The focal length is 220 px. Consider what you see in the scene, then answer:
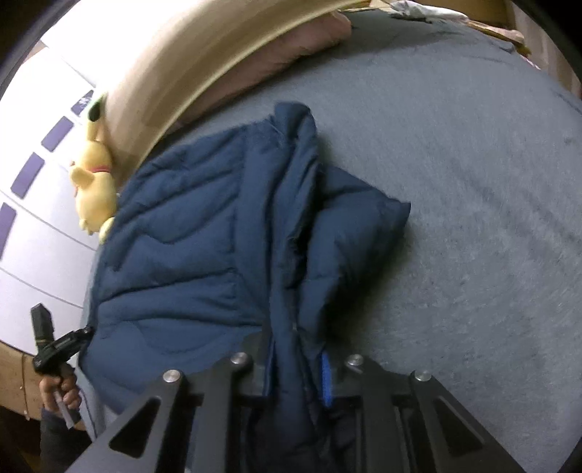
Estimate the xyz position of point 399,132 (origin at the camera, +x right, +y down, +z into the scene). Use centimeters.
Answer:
(9.6, -11.2, 16.4)

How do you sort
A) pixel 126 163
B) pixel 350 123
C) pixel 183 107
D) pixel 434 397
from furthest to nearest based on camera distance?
pixel 126 163 > pixel 183 107 > pixel 350 123 > pixel 434 397

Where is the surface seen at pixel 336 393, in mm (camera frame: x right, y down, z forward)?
(15, 49, 68)

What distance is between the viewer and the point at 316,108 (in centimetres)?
23.9

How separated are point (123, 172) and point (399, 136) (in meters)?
0.823

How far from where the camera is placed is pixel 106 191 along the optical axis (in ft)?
1.492

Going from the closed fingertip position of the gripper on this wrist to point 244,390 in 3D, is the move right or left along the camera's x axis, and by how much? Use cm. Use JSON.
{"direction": "left", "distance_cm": 1.9}

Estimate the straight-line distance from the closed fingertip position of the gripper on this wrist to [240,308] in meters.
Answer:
0.040

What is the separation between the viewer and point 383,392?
0.202ft

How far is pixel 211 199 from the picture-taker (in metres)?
0.180

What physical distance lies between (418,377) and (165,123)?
2.209 feet

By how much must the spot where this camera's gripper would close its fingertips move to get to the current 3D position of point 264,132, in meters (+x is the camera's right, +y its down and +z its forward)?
(-0.029, -0.155, 0.060)

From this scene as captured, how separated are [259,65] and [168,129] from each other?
12.70 inches

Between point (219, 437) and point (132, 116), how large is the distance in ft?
2.272

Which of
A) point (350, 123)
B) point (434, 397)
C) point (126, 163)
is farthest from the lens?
point (126, 163)

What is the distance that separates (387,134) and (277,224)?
13.5cm

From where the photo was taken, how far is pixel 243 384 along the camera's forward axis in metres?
0.071

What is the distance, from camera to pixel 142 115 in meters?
0.402

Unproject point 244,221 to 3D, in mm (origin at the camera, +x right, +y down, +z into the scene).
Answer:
(-34, -24, 152)

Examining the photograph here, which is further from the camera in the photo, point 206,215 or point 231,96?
point 231,96

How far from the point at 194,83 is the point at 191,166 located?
0.349m

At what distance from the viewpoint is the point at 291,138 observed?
0.178 metres

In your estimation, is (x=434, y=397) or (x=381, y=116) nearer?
(x=434, y=397)

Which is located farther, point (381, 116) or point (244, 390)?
point (381, 116)

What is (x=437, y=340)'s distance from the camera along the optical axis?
97mm

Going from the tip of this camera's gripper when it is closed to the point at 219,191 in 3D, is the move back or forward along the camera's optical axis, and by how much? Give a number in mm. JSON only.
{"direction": "forward", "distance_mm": 52}

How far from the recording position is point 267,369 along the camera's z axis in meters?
0.078
